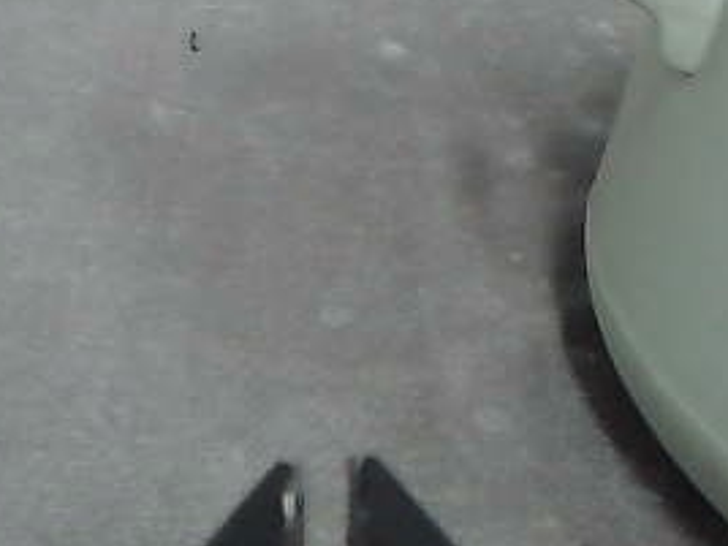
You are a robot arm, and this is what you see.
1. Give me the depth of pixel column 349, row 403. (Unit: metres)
0.314 metres
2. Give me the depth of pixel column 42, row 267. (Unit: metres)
0.341 metres
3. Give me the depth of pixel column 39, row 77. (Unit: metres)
0.425 metres
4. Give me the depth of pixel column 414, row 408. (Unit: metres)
0.316 metres
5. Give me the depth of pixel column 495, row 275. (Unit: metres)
0.367 metres
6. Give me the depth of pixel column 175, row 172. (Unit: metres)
0.390 metres
